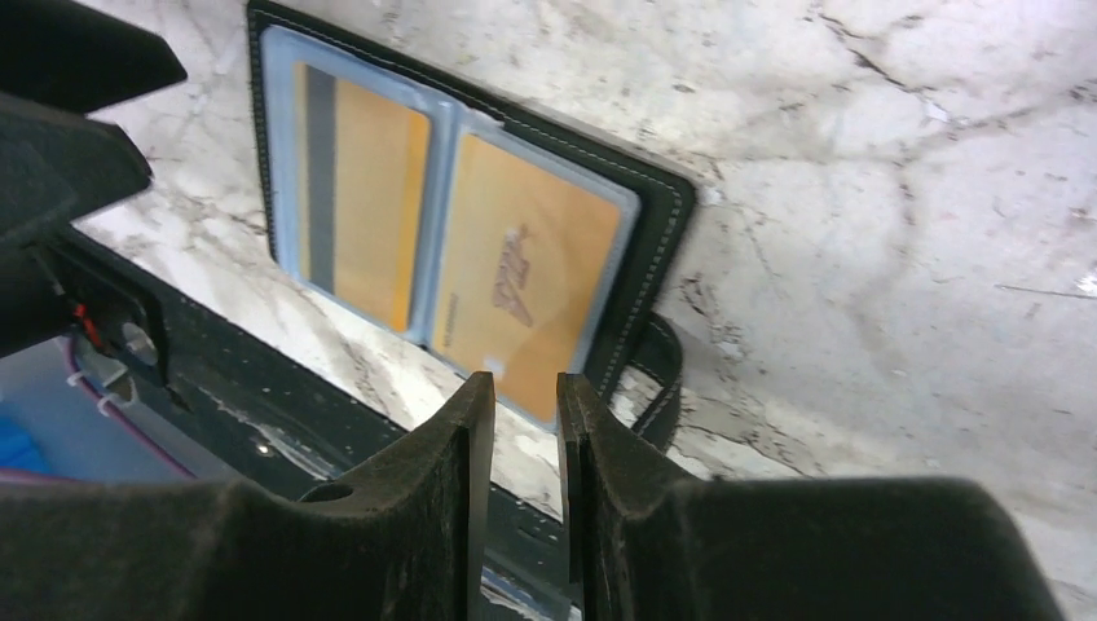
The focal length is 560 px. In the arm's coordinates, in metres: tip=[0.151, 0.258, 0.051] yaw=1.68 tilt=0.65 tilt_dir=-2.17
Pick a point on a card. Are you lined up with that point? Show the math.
Card: pixel (534, 225)
Where the gripper would land if lowered vertically: (578, 334)
Gap right in the picture ≈ -0.015 m
Gap up in the picture ≈ 0.033 m
Picture right, in the arm's axes = (cos(yaw), sin(yaw)) = (cos(1.68), sin(1.68)) = (-0.109, 0.994)
Picture up, in the arm's axes = (-sin(yaw), cos(yaw)) = (-0.994, -0.109)
Move = gap right · picture right + gap up · picture up = -0.015 · (-0.109, 0.994) + 0.033 · (-0.994, -0.109) = (-0.031, -0.019) m
Goal = tip + move = (0.151, 0.258) + (-0.031, -0.019) = (0.120, 0.239) m
Length of the move = √((-0.031)² + (-0.019)²) = 0.036 m
Lined up (within 0.02 m)? 0.036 ≥ 0.02, so no
